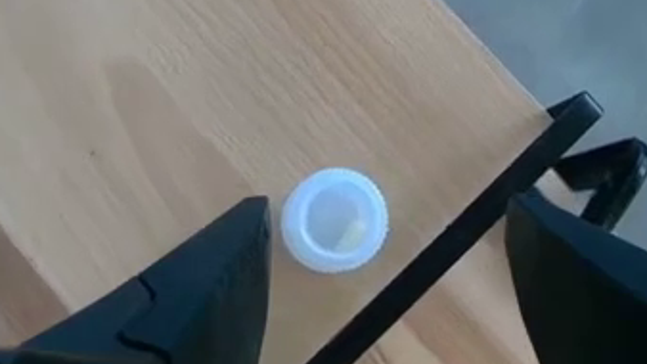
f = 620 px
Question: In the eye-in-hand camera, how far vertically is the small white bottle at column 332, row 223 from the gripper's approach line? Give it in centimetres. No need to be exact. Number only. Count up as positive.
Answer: -4

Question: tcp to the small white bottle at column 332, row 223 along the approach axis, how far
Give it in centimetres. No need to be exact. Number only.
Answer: 7

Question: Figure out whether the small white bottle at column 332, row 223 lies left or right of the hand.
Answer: left

